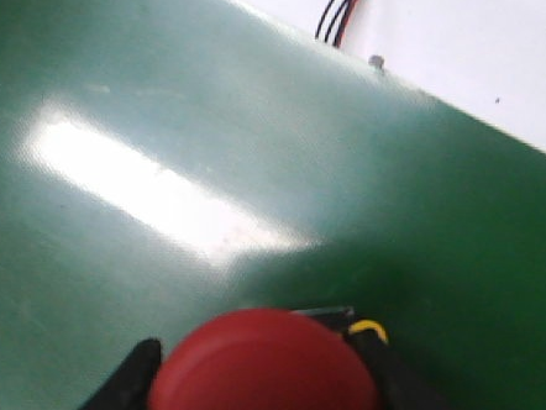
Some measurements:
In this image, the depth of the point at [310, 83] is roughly 18 cm.
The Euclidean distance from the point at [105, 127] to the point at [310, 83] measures 6 cm.
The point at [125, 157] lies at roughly 18 cm from the camera.
